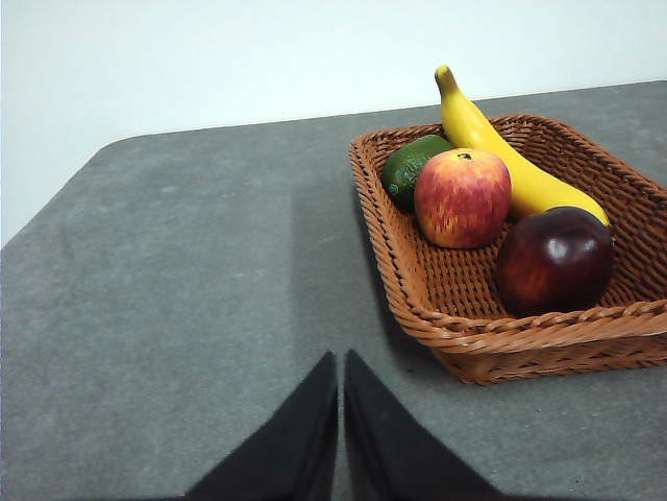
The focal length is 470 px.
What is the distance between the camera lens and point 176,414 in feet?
0.862

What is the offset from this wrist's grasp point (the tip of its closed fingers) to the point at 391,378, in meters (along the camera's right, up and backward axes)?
(0.028, -0.044, -0.150)

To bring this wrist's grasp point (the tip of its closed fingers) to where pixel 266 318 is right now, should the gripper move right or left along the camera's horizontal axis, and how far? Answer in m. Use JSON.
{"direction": "left", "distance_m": 0.053}

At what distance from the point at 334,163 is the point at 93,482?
0.406 meters

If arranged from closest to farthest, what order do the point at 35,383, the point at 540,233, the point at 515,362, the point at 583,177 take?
1. the point at 515,362
2. the point at 540,233
3. the point at 35,383
4. the point at 583,177

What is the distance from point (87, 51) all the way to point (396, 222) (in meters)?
0.527

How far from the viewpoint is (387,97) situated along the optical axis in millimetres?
708

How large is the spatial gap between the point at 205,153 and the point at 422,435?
0.587 metres

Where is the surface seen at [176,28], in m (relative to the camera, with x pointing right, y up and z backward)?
(-0.217, 0.293, -0.626)

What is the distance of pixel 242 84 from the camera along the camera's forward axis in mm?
674

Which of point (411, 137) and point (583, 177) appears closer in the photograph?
point (583, 177)

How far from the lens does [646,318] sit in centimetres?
21.2

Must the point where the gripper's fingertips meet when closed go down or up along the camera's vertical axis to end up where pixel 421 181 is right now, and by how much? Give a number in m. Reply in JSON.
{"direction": "up", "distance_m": 0.081}

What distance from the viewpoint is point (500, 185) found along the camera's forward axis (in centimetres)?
32.8

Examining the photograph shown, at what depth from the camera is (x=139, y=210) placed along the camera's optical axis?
1.596ft

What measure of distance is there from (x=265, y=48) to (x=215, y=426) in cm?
54.5

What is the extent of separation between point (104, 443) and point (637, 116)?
672 mm

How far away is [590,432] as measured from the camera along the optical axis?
0.235 m

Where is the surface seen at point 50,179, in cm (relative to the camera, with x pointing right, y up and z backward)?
(-43.8, 10.9, -71.7)

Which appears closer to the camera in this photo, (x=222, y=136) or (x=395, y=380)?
(x=395, y=380)

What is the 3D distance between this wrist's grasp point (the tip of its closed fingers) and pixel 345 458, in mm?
132

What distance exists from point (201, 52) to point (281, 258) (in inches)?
15.79

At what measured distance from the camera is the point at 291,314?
1.076 ft

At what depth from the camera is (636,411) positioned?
0.797ft

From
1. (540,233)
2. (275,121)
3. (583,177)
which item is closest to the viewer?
(540,233)

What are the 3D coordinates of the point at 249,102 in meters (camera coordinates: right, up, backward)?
(-0.133, 0.215, -0.689)
